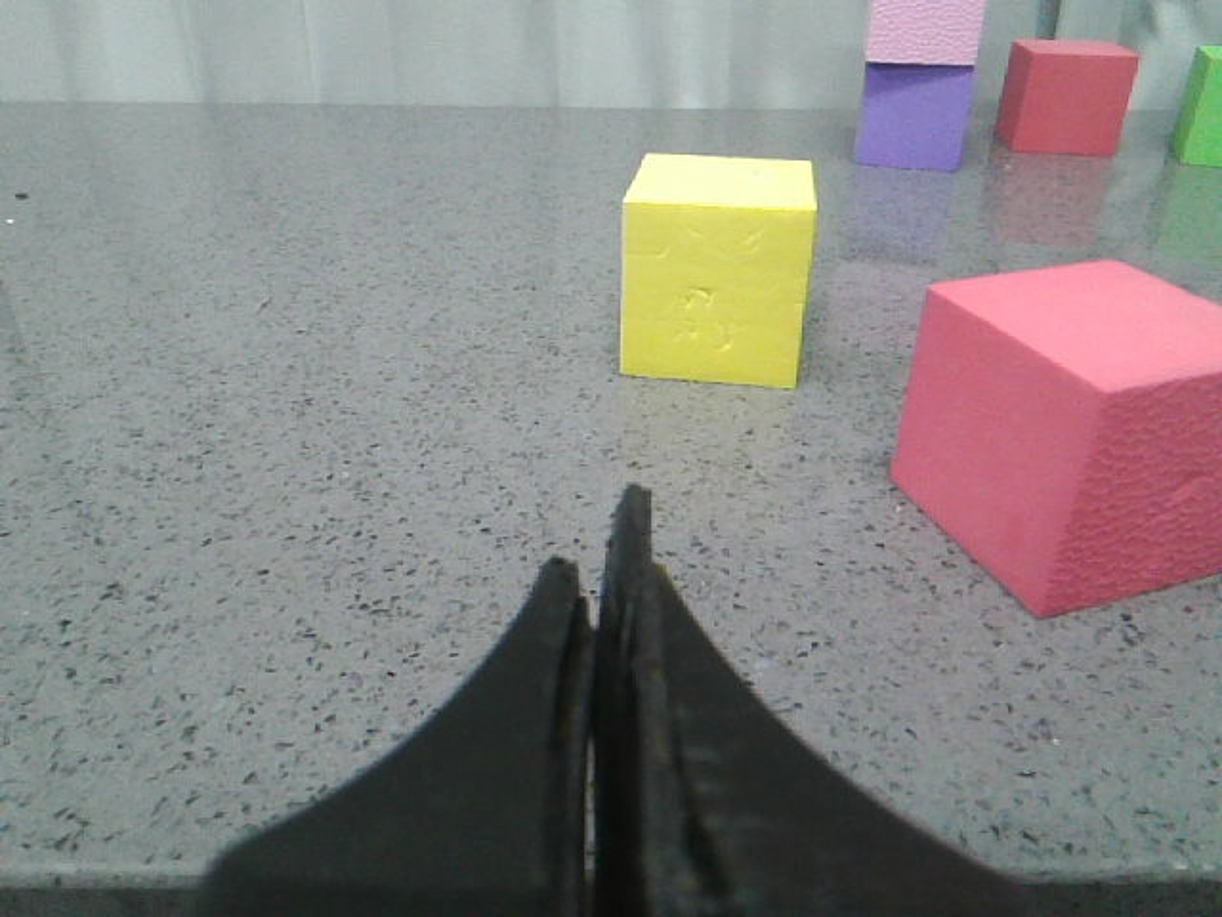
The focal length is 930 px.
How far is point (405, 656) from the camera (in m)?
0.20
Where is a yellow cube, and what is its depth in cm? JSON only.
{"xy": [718, 228], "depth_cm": 29.1}
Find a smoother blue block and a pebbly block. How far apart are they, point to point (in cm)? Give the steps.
Smoother blue block: pixel (913, 104), depth ≈ 54.5 cm
Pebbly block: pixel (1058, 444), depth ≈ 20.3 cm
Gap across the image ≈ 20.2 cm
Depth gap = 54.5 − 20.3 = 34.2 cm
Distance = √(gap across the image² + depth gap²) = √(20.2² + 34.2²) = 39.7 cm
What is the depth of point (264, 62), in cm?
70.1
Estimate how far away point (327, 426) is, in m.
0.29
